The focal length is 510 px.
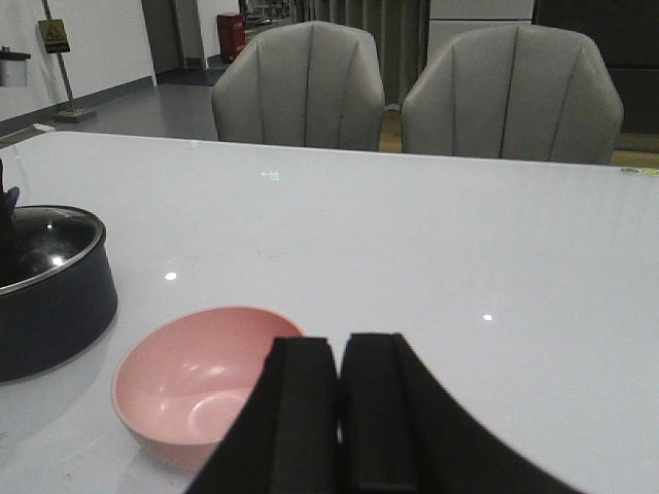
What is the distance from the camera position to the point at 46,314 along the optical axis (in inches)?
16.13

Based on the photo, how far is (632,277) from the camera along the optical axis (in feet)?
1.77

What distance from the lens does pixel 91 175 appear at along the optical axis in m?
0.86

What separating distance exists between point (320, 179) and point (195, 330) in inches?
17.83

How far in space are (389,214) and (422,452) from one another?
61.9cm

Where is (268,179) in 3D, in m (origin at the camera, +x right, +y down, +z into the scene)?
(-0.094, -0.090, 0.823)

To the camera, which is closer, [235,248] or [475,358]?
[475,358]

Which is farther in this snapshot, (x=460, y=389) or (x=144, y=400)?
(x=460, y=389)

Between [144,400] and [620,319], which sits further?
[620,319]

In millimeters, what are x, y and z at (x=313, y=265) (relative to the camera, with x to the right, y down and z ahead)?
(-15, 34, 580)

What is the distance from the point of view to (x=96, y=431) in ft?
1.24

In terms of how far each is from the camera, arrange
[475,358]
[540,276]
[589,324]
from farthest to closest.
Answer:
[540,276] → [589,324] → [475,358]

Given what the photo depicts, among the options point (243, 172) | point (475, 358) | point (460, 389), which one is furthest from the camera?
point (243, 172)

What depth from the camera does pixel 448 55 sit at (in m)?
1.23

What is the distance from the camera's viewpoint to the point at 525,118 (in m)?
1.23

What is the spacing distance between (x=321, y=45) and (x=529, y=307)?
1.07 metres

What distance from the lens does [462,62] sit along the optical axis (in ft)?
4.06

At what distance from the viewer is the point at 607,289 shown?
519 millimetres

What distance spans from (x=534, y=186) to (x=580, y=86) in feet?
1.70

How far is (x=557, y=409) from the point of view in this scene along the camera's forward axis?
1.261 feet

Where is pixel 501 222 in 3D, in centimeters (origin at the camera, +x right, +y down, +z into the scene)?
(22.8, -1.6, 66.0)

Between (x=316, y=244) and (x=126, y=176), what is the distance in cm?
41.0

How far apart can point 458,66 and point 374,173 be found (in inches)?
22.27
